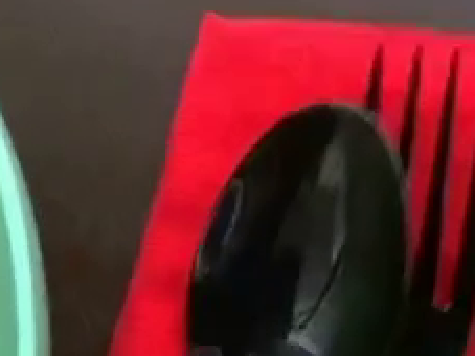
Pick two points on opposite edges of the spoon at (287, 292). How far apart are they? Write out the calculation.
True span ≈ 4.0 cm
Opposite edges: (189, 292), (404, 292)
Span in the image = 404 − 189 = 215 px
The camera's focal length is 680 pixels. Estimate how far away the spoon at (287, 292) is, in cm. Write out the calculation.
Depth = focal length × true span / span in the image = 680 × 4.0 / 215 = 12.7 cm
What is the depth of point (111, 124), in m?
0.165
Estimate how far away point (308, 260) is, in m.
0.120
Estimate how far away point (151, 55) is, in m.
0.165
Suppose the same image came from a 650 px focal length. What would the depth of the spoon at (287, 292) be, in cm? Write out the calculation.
Depth = focal length × true span / span in the image = 650 × 4.0 / 215 = 12.1 cm
